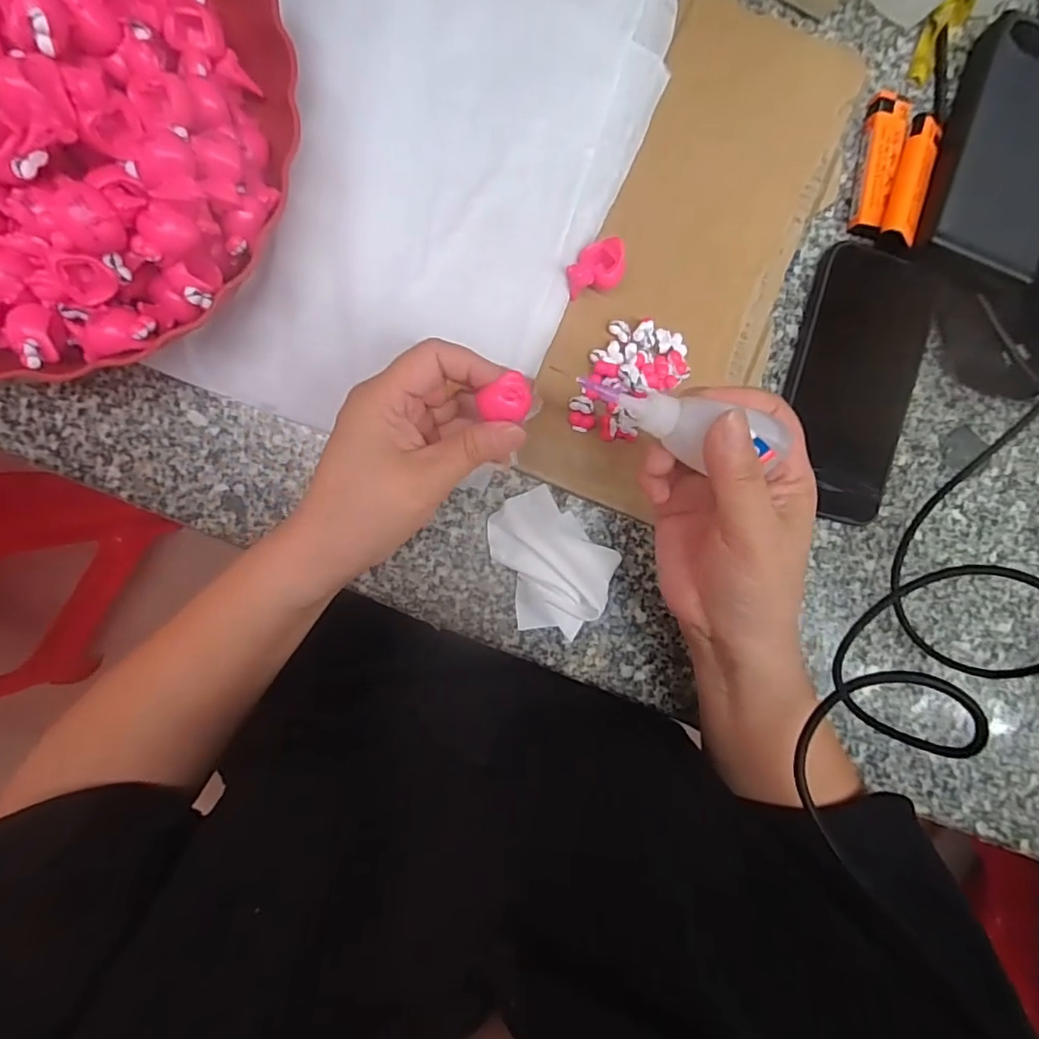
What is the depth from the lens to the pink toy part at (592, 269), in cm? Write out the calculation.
Edges: (565, 276), (625, 259)
Physical size parallel to the image plane ≈ 3.4 cm
Size in the image = √((625 - 565)² + (276 - 259)²) = 62 px
Focal length ≈ 580 px
Distance from the camera = focal length · physical size / size in the image = 580 · 3.4 / 62 = 31.8 cm
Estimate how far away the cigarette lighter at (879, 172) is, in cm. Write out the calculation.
Edges: (894, 92), (858, 233)
Physical size parallel to the image plane ≈ 8.9 cm
Size in the image = √((894 - 858)² + (233 - 92)²) = 146 px
Distance from the camera = focal length · physical size / size in the image = 580 · 8.9 / 146 = 35.4 cm
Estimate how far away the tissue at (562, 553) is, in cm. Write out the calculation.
Edges: (488, 516), (598, 619)
Physical size parallel to the image plane ≈ 8.8 cm
Size in the image = √((598 - 488)² + (619 - 516)²) = 151 px
Distance from the camera = focal length · physical size / size in the image = 580 · 8.8 / 151 = 33.8 cm
